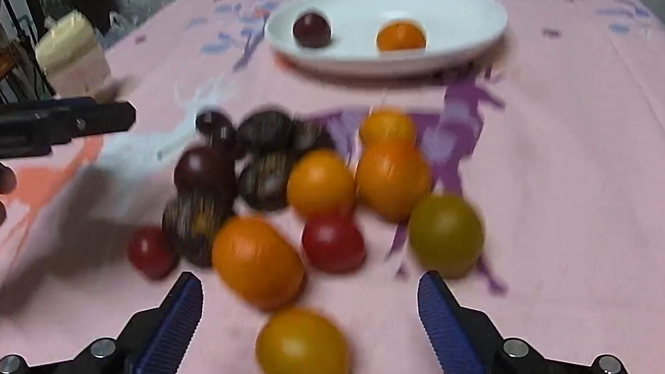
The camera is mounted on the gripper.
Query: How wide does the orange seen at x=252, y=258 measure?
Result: about 3.3 cm
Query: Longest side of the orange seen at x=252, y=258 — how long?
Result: about 4.7 cm
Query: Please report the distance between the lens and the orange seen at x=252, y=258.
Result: about 14.8 cm
